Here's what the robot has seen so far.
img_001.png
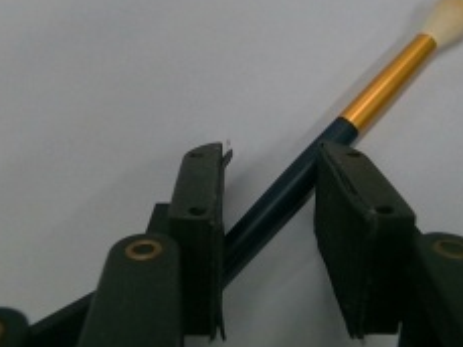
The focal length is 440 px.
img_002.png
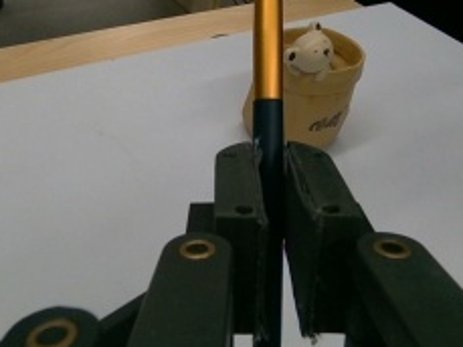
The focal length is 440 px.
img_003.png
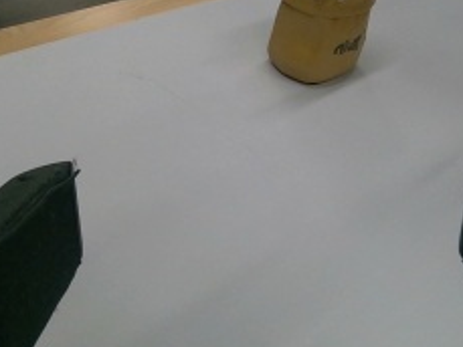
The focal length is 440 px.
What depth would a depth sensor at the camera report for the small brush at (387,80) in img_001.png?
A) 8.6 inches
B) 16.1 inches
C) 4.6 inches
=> C
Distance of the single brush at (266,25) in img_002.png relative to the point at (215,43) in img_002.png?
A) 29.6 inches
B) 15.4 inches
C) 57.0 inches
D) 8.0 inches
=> B
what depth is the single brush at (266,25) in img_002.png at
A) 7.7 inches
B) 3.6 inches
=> B
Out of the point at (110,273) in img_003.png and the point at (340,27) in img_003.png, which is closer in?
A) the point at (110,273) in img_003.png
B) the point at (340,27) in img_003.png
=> A
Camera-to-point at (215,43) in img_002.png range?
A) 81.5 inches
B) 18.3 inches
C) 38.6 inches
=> B
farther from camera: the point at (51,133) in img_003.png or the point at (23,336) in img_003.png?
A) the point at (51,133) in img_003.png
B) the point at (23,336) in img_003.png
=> A
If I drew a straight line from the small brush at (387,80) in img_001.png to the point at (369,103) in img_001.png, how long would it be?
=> 0.4 inches.
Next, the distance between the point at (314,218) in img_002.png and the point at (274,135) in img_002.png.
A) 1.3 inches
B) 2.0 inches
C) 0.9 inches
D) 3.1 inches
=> C
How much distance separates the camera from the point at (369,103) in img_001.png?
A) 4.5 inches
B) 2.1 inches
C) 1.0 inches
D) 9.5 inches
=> A
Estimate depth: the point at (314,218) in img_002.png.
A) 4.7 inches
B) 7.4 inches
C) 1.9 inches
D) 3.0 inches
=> D
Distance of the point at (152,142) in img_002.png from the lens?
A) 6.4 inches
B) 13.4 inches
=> B
